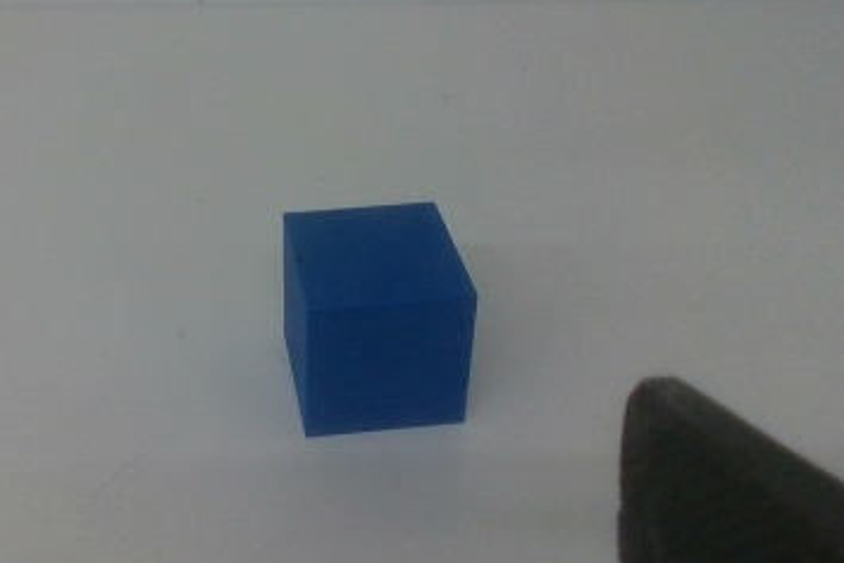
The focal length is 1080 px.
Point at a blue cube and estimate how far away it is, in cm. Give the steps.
Pixel: (380, 299)
Endpoints: (371, 209), (389, 427)
Size in the image = sqrt((389 - 371)^2 + (427 - 209)^2) = 219 px
Actual size ≈ 6.8 cm
Distance = focal length * actual size / size in the image = 1080 * 6.8 / 219 = 33.5 cm
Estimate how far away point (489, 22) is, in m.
0.616
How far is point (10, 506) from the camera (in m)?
0.315
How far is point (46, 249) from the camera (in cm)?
43.0
